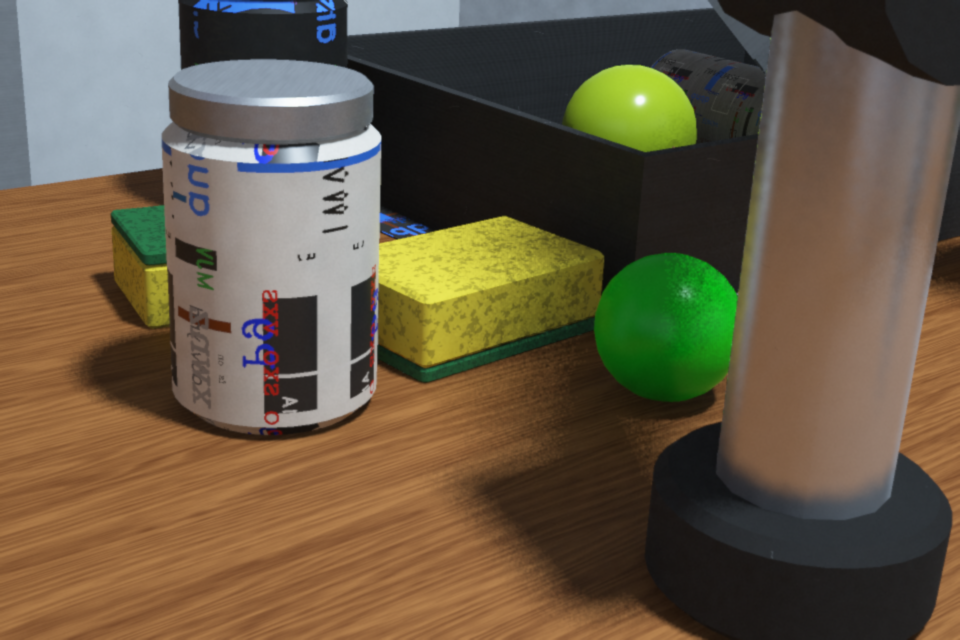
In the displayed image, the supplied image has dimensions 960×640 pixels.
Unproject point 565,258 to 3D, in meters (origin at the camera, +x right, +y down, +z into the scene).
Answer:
(0.036, -0.026, 0.549)

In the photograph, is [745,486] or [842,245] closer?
[842,245]

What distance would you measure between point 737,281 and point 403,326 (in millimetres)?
186

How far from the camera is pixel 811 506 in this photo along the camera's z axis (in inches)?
13.97

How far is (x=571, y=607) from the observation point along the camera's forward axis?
1.224ft

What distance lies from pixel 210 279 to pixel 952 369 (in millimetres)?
310

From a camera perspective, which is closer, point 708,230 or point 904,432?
point 904,432

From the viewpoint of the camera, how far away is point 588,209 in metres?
0.586

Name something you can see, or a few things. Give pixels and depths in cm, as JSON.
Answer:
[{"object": "sponge", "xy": [481, 296], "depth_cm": 51.5}]

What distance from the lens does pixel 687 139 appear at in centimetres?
71.4

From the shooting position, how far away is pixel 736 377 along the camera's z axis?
0.362 meters

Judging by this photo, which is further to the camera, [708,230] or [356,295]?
[708,230]

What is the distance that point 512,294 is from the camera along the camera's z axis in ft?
1.728

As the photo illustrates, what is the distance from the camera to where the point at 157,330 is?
0.548 metres

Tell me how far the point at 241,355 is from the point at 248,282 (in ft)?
0.089

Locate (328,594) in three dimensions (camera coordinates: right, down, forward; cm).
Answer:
(-4.3, 7.8, 37.4)

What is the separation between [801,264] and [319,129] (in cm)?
17.0

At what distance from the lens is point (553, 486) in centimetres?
43.9
